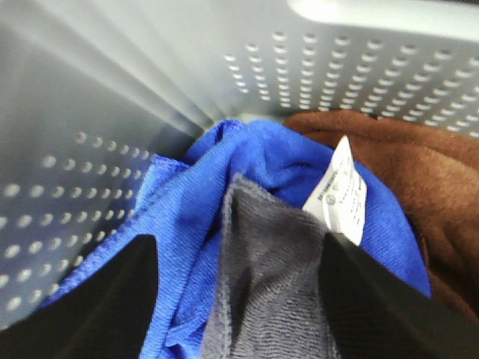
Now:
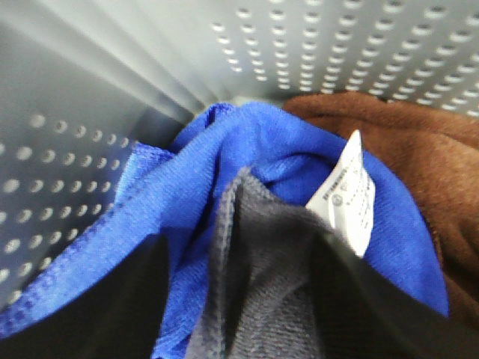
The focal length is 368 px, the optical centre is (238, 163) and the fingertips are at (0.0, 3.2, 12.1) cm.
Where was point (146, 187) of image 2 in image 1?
[166, 193]
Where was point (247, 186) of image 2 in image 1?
[248, 191]
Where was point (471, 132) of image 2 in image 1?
[451, 145]
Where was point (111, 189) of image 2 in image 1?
[132, 196]
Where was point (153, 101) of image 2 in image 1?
[170, 118]
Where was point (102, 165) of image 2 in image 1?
[127, 175]
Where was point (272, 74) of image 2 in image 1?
[275, 94]
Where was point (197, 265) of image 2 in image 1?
[211, 262]
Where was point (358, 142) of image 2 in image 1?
[347, 147]
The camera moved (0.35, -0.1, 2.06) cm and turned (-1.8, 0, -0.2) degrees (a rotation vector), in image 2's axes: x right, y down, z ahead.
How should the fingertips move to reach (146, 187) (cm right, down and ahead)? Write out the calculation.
Match in image 1: (166, 193)
Lens distortion: small
Corrected for the turn = (166, 193) rotated by (1.8, 0, 0.2) degrees = (166, 181)
Disparity in x = 166 - 146 = 20 px
Pixels from centre = 166 - 238 = -72 px
Depth = (focal length * move right - pixels from centre * move ahead) / disparity = (368 * 0.35 - (-72) * 2.06) / 20 = (128.8 - (-148.32)) / 20 = 277.12 / 20 = 13.9 cm
Right of the camera = (x - centre x) * depth / focal length = (146 - 238) * 13.9 / 368 = -3.5 cm
Down from the camera = (y - centre y) * depth / focal length = (187 - 163) * 13.9 / 368 = 0.9 cm
From the fingertips = (right, down, depth) - fingertips = (-3.5, 0.9, 13.9) - (0.0, 3.2, 12.1) = (-3.5, -2.3, 1.8) cm
If I closed now, would that point be between the fingertips? no
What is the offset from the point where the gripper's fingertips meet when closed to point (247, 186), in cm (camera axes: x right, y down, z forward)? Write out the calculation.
Match in image 1: (248, 191)
Lens distortion: small
Corrected for the turn = (248, 191) rotated by (1.8, 0, 0.2) degrees = (248, 179)
Disparity in y = 179 - 186 = -7 px, too small to triangulate
Depth by eye: about 12.6 cm
Right of the camera = (x - centre x) * depth / focal length = (247 - 238) * 12.6 / 368 = 0.3 cm
Down from the camera = (y - centre y) * depth / focal length = (186 - 163) * 12.6 / 368 = 0.8 cm
From the fingertips = (right, down, depth) - fingertips = (0.3, 0.8, 12.6) - (0.0, 3.2, 12.1) = (0.3, -2.4, 0.5) cm
If I closed now, would that point be between the fingertips? no
